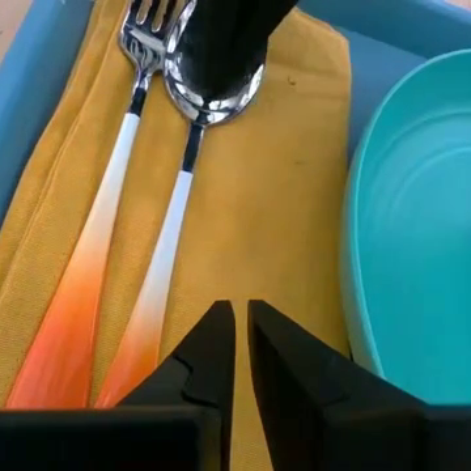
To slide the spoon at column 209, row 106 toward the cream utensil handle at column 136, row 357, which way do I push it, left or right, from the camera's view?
Left
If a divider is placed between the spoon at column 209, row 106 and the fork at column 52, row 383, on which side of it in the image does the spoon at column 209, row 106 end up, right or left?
Right
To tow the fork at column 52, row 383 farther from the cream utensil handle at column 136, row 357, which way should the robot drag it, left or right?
Left
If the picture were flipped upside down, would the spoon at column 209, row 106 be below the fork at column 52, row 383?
Yes
